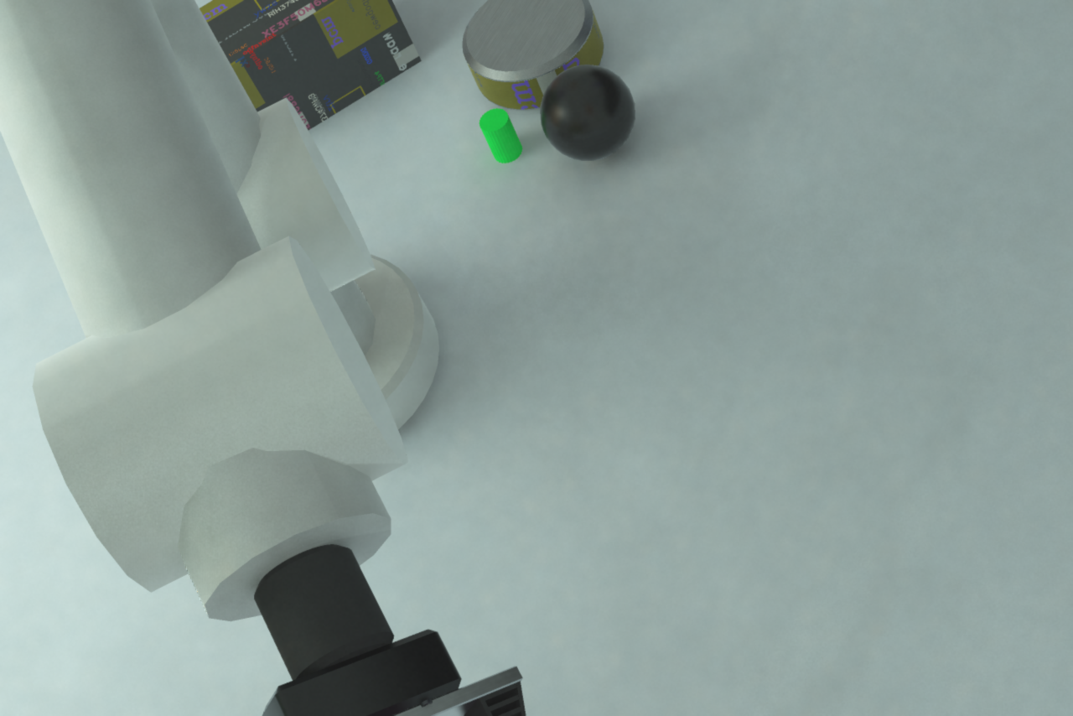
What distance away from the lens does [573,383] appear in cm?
98.7

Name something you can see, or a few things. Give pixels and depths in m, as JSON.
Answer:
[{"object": "cap", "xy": [500, 136], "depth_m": 1.077}, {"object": "ball", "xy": [588, 112], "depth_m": 1.033}]

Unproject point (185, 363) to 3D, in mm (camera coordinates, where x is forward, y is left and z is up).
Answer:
(648, 127, -2)

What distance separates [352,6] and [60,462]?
0.537 m

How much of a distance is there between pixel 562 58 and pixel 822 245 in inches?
8.24

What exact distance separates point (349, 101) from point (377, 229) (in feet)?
0.371

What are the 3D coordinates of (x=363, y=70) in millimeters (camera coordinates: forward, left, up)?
(1151, 112, 185)

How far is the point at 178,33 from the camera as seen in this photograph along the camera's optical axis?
85.1 cm

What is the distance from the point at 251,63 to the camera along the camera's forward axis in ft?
3.630

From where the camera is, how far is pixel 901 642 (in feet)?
2.777

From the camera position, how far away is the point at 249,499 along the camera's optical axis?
2.104 ft

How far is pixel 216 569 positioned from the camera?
64.2 cm

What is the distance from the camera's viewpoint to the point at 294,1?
1116 mm

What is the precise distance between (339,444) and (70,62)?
0.184 m

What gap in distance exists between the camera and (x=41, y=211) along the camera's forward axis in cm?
69.4

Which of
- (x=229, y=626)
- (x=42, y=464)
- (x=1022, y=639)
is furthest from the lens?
(x=42, y=464)

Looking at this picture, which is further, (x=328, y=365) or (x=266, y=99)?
(x=266, y=99)

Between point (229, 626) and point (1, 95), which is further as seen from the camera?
point (229, 626)
